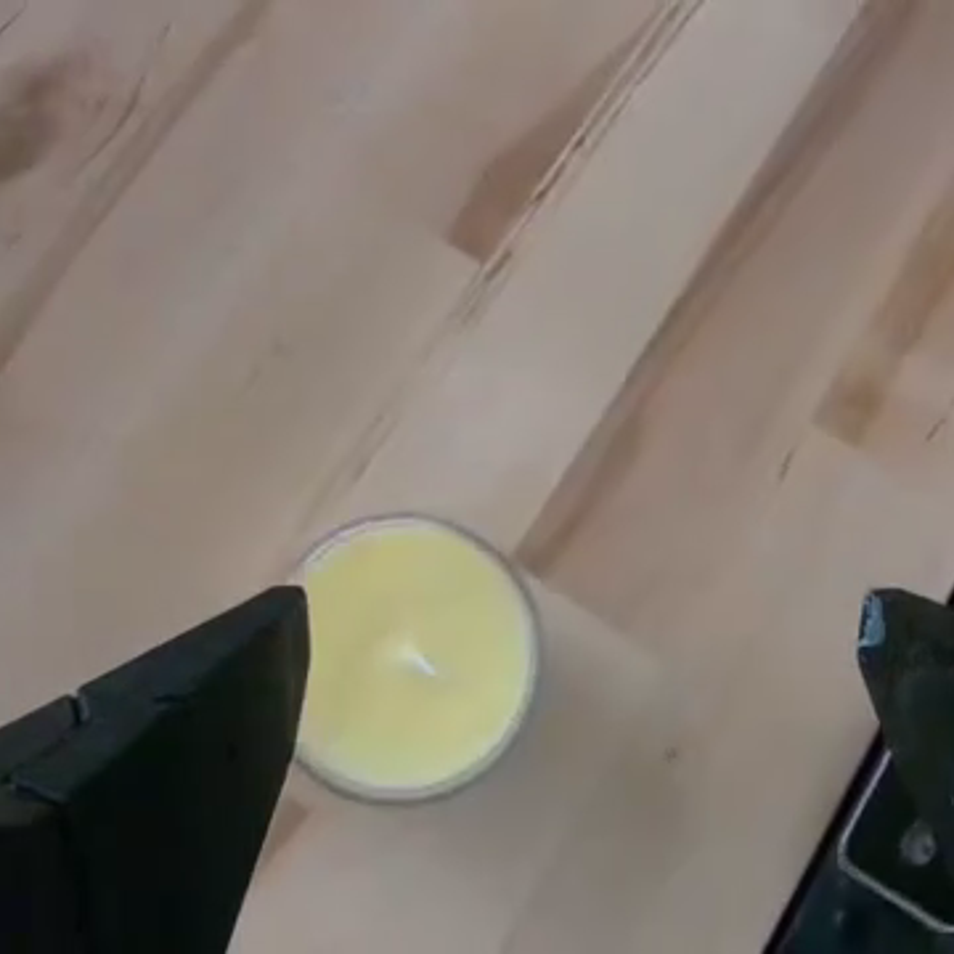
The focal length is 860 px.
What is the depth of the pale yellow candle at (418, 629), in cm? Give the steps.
True size ~ 5.1 cm
Edges: (418, 518), (418, 796)
Apparent size = 796 - 518 = 278 px
Depth = focal length * true size / apparent size = 860 * 5.1 / 278 = 15.8 cm
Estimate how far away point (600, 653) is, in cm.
20.0
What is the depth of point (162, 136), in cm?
20.9
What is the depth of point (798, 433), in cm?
21.3
